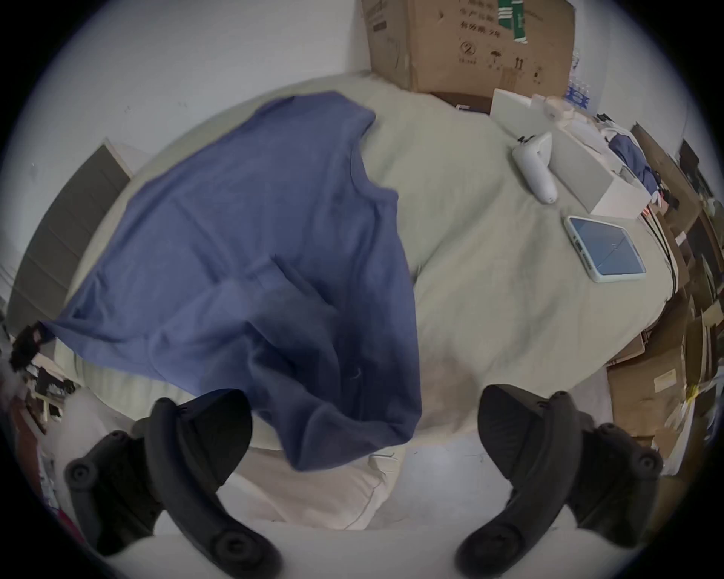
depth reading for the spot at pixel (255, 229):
161 millimeters
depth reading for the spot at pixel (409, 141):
224 millimeters
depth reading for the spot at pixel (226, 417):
63 millimeters
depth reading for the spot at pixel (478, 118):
267 millimeters
